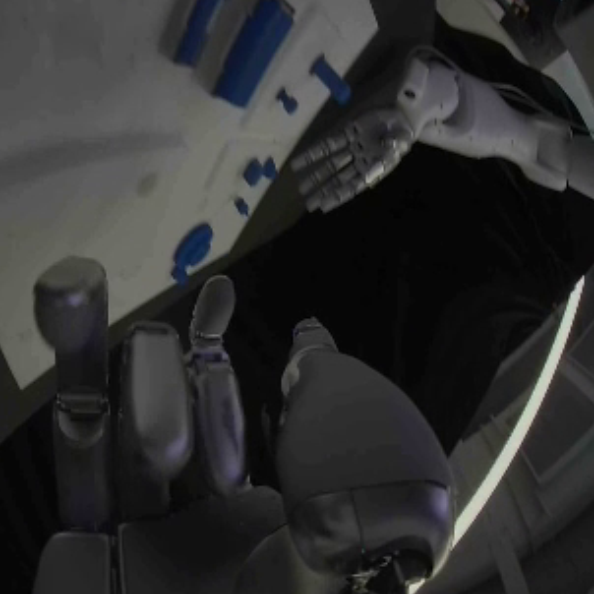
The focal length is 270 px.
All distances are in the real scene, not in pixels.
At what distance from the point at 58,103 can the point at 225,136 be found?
0.160m

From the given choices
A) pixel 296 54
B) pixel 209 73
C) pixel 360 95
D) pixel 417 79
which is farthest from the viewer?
pixel 360 95

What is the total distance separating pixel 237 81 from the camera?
15.0 centimetres

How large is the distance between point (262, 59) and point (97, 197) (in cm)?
12.7

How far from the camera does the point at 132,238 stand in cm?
20.2

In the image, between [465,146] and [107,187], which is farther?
[465,146]

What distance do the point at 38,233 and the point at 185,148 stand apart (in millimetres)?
115

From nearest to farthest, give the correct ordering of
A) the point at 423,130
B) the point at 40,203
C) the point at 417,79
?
the point at 40,203
the point at 417,79
the point at 423,130

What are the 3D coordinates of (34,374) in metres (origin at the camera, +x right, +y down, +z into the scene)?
(-0.277, 0.060, 0.185)

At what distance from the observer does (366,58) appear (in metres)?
0.332

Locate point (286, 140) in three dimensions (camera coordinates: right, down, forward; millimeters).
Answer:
(-10, -169, 338)

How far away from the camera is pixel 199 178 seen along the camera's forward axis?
242 mm

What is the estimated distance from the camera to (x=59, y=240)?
124mm

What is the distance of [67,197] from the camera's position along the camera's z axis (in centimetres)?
11.1

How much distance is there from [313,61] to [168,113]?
0.522ft

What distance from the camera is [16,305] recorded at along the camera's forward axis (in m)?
0.113

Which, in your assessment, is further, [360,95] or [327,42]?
[360,95]

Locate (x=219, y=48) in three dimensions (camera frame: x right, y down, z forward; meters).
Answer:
(-0.041, -0.123, 0.132)

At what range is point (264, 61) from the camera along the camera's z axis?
5.82 inches

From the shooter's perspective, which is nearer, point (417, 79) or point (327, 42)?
point (327, 42)

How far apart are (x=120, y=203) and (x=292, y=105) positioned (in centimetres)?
16.8

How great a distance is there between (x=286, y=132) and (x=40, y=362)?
0.361m

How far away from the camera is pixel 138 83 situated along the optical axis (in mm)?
117
